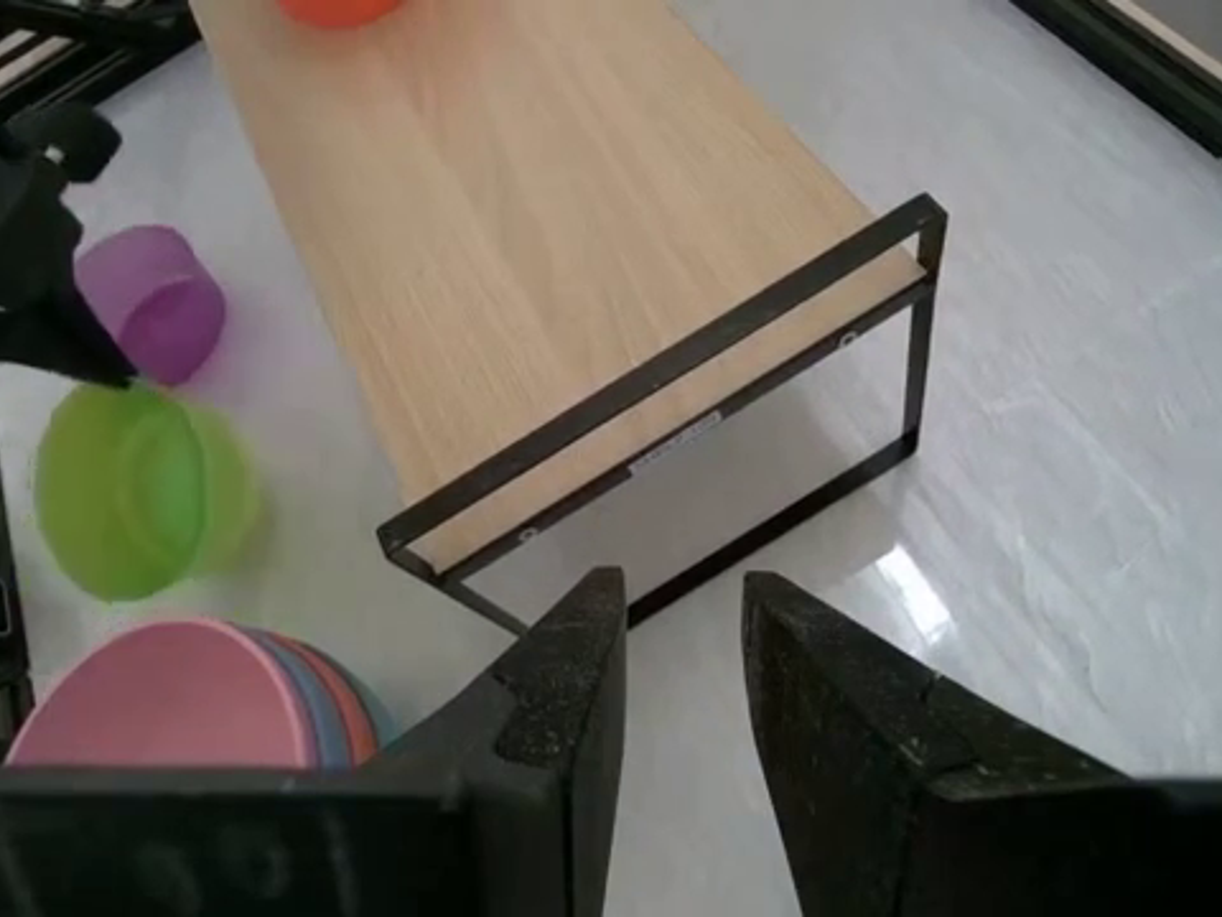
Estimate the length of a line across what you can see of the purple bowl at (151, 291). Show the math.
Real size ≈ 10.9 cm
Opposite edges: (112, 236), (200, 364)
Size in pixels = √((200 − 112)² + (364 − 236)²) = 155 px
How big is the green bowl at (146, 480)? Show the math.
Real size ≈ 12.1 cm
Opposite edges: (147, 388), (147, 594)
Size in pixels = 594 − 388 = 206 px
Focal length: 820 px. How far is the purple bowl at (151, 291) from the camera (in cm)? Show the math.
Distance = focal length × real size / size in pixels = 820 × 10.9 / 155 = 57.7 cm
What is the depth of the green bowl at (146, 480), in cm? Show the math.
Distance = focal length × real size / size in pixels = 820 × 12.1 / 206 = 48.2 cm
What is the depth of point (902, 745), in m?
0.063
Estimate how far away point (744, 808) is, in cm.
36.4
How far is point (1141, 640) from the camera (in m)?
0.348
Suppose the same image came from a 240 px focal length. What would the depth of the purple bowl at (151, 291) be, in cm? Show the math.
Distance = focal length × real size / size in pixels = 240 × 10.9 / 155 = 16.9 cm
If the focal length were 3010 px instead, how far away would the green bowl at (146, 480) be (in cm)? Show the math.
Distance = focal length × real size / size in pixels = 3010 × 12.1 / 206 = 176.8 cm
